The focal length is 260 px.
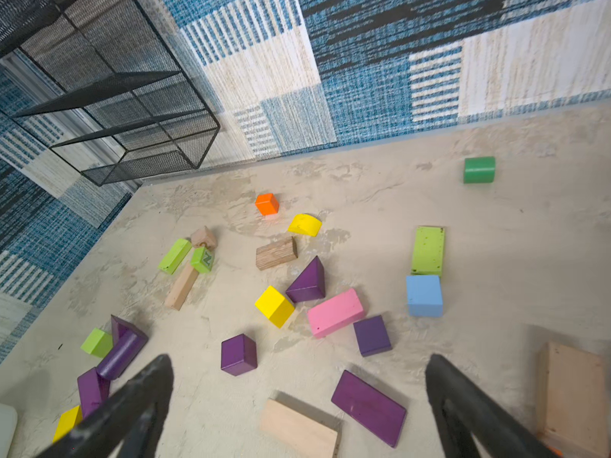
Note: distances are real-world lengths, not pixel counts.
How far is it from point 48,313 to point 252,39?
0.64 meters

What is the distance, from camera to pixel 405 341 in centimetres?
26.0

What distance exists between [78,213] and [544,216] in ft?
3.05

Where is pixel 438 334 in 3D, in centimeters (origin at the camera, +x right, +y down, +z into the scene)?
(12.9, 9.5, 25.3)

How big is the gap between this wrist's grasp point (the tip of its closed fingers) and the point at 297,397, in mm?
202

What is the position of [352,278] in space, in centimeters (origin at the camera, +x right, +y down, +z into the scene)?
(5.8, 5.7, 32.1)

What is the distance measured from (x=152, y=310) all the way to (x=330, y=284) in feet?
0.98

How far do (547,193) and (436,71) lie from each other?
0.740 feet

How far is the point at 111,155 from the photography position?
69.7 centimetres

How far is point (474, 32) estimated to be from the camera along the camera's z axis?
0.35 meters

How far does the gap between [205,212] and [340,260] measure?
321 millimetres

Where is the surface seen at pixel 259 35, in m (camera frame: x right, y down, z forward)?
(-0.076, -0.296, 0.417)

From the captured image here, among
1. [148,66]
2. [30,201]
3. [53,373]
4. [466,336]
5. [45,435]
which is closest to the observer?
[466,336]

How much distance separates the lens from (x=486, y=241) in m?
0.29

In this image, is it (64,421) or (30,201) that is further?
(30,201)

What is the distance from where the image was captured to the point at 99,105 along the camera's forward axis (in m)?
0.57

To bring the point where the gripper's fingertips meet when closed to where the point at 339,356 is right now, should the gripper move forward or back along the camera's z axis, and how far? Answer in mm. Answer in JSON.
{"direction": "forward", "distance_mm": 178}

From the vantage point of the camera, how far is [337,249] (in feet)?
1.16

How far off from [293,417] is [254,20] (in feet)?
1.66

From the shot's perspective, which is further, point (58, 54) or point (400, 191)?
point (58, 54)

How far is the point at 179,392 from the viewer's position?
1.026 ft

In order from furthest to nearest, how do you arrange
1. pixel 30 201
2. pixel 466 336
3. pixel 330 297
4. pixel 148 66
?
pixel 30 201, pixel 148 66, pixel 330 297, pixel 466 336

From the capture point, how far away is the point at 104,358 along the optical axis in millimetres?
352

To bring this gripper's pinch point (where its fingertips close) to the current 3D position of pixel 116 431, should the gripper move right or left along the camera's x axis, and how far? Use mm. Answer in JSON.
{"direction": "left", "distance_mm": 49}

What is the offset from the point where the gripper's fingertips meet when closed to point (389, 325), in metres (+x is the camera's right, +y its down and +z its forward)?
(0.090, 0.045, 0.178)

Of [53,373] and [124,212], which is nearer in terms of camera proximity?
[53,373]

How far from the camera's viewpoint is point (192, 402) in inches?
11.81
